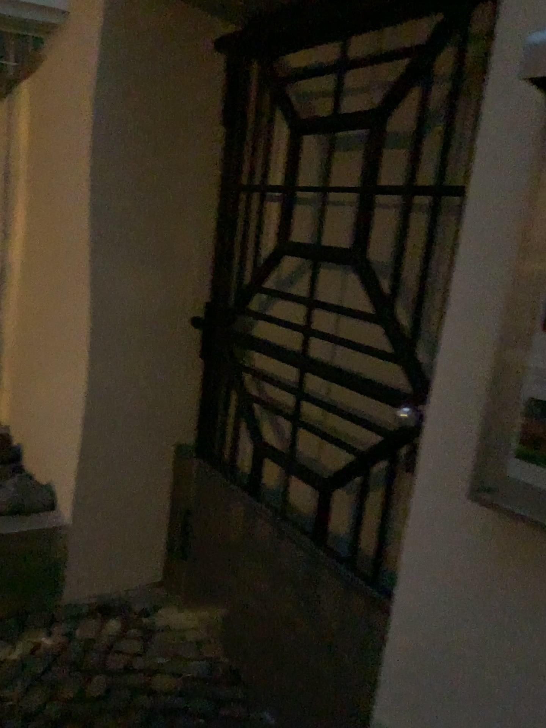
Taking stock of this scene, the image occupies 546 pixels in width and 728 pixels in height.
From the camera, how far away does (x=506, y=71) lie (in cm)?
81

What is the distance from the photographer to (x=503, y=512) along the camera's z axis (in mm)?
801

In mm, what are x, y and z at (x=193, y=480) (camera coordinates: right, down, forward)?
(-286, 453, 2195)

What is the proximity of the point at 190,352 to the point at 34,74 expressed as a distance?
2023 millimetres

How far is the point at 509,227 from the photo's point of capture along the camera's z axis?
31.4 inches

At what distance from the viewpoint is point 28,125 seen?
3.21 m

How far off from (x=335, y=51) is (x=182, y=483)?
1553mm

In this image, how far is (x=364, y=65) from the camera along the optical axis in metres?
1.68

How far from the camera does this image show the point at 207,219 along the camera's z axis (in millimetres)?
2141

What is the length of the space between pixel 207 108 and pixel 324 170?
0.57 metres

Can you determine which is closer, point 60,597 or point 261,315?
point 261,315

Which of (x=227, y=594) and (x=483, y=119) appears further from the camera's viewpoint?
(x=227, y=594)

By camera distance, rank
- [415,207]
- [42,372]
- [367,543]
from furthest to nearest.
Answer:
1. [42,372]
2. [367,543]
3. [415,207]

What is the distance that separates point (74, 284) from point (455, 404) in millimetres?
1841

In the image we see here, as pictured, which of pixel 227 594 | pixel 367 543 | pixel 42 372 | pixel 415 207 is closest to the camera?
pixel 415 207

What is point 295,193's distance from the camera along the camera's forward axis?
1907 millimetres

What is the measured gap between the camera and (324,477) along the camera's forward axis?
5.95 feet

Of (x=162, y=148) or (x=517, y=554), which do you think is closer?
(x=517, y=554)

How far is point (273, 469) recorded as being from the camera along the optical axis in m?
2.06

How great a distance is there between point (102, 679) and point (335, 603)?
31.5 inches

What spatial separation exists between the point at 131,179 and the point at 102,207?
134mm

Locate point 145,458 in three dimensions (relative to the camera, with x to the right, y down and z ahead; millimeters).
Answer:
(-470, 377, 2234)

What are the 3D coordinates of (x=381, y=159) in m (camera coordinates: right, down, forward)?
(0.28, -0.51, 1.57)
